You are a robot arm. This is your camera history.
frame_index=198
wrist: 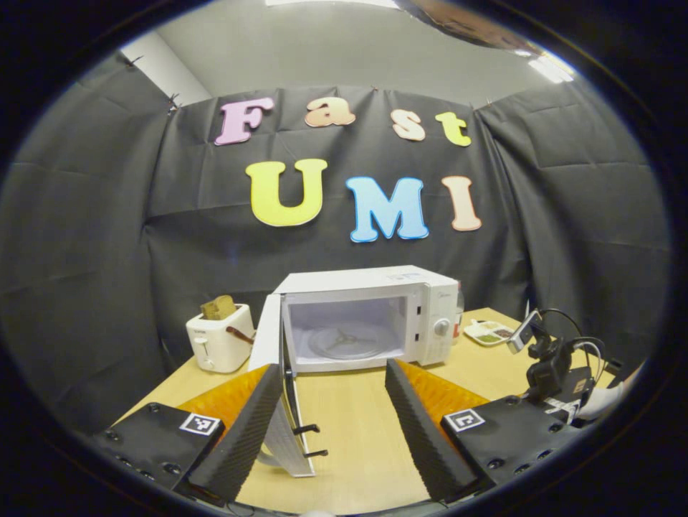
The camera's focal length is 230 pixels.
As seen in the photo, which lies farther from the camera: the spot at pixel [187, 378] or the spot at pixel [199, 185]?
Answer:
The spot at pixel [199, 185].
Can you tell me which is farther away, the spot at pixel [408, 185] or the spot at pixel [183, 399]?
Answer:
The spot at pixel [408, 185].
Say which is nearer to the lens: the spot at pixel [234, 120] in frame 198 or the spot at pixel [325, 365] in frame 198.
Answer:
The spot at pixel [325, 365] in frame 198.
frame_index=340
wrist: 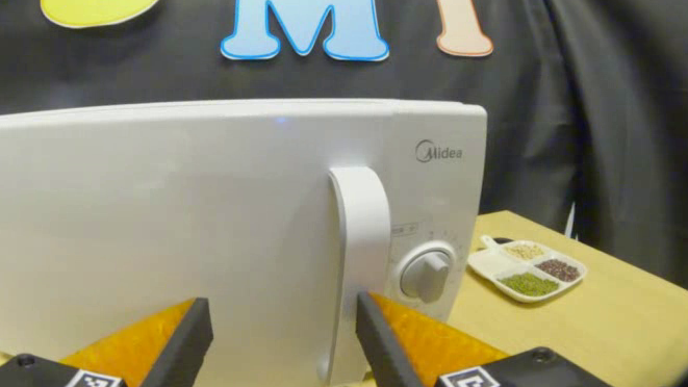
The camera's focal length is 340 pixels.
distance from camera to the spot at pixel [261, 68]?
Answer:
About 0.598 m.
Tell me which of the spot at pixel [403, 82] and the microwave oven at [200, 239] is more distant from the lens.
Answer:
The spot at pixel [403, 82].
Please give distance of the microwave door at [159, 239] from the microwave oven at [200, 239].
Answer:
About 0.022 m.
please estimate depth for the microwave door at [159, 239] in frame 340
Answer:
About 0.148 m.
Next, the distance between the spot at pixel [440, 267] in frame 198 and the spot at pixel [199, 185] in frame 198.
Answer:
About 1.158 m.
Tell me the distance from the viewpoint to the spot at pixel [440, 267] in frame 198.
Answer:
About 1.003 m.
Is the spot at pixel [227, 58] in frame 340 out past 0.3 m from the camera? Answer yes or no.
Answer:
Yes.
